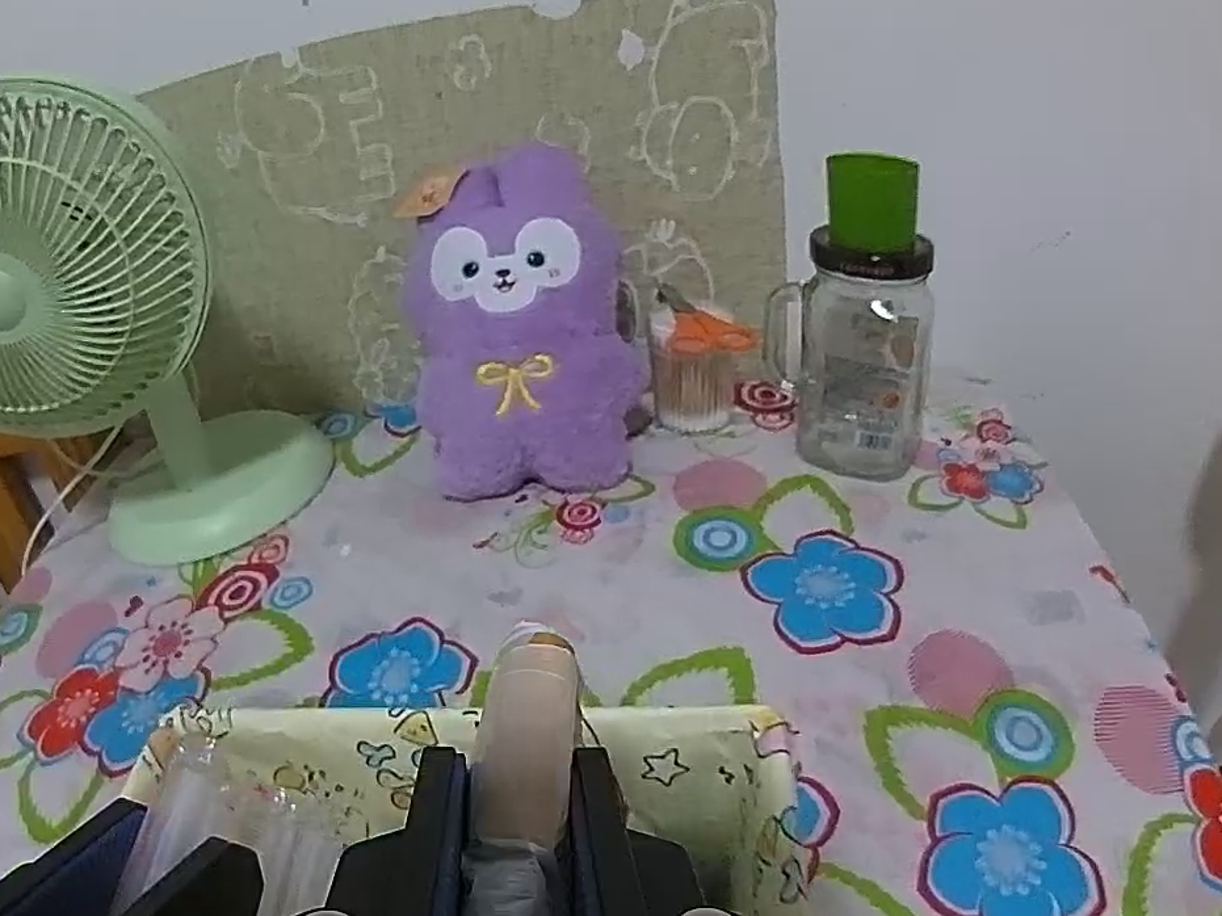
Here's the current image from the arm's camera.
[request] Would the green cap at pixel column 869, row 189 be in the half of this photo touching the neighbouring image if the neighbour went on the right?
[reply] Yes
[request] Would a coin placed midway between the purple plush toy and the green fan be on the left of the green fan in the photo?
[reply] No
[request] Suppose the green cap at pixel column 869, row 189 and the purple plush toy traded containers that were each made to measure. Which would end up with spare room, the purple plush toy or the green cap at pixel column 869, row 189?
[reply] The green cap
[request] Would you advise leaving a bigger empty area for the purple plush toy than for the green cap at pixel column 869, row 189 on a desk?
[reply] Yes
[request] Suppose a caption reads 'the green cap at pixel column 869, row 189 appears on the right side of the purple plush toy'. Is the caption correct?
[reply] Yes
[request] Which has less clearance from the photo's bottom edge, the green cap at pixel column 869, row 189 or the purple plush toy?
[reply] The purple plush toy
